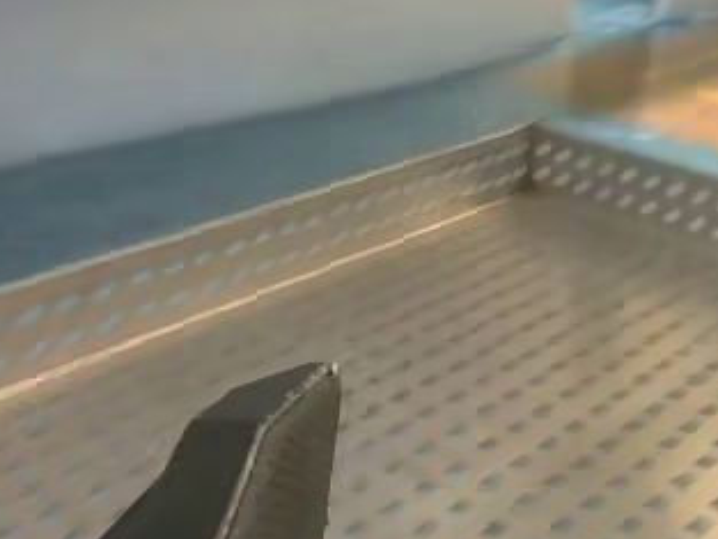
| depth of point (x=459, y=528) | 268 mm |
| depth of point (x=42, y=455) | 317 mm |
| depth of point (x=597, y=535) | 260 mm |
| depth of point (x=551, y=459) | 296 mm |
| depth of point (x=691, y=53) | 818 mm |
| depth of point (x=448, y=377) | 348 mm |
